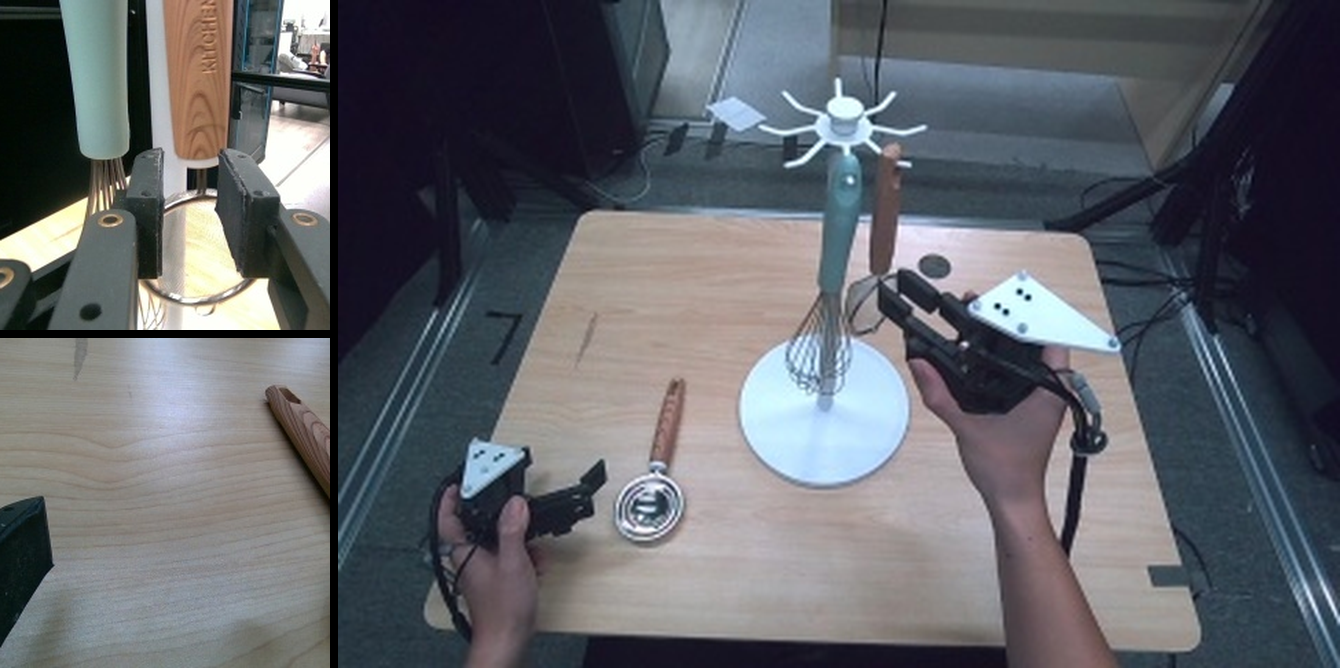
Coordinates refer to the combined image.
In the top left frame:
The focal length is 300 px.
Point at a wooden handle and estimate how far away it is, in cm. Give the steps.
Location: (200, 76)
Opposite edges: (169, 79), (230, 79)
Size in the image = 230 - 169 = 61 px
Real size ≈ 2.3 cm
Depth = focal length × real size / size in the image = 300 × 2.3 / 61 = 11.3 cm
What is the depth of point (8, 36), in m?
1.01
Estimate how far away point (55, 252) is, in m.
0.49
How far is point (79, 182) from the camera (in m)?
1.40
